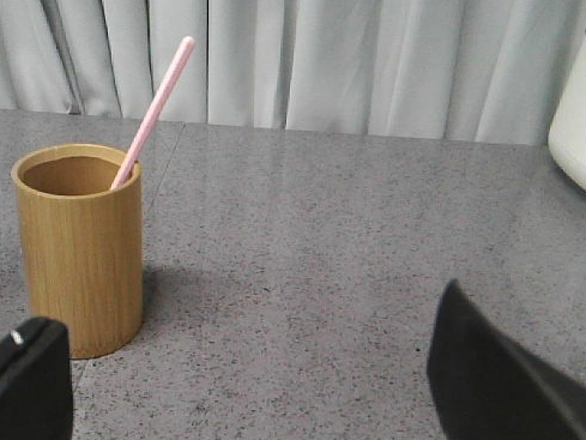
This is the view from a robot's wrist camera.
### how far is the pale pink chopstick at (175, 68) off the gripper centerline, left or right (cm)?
Left 4 centimetres

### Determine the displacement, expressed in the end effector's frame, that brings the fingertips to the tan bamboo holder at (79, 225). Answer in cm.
Left 10 centimetres, down 8 centimetres and forward 24 centimetres

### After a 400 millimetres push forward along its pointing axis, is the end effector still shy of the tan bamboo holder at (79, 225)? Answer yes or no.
No

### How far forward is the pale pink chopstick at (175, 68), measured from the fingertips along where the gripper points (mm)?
Around 260 millimetres

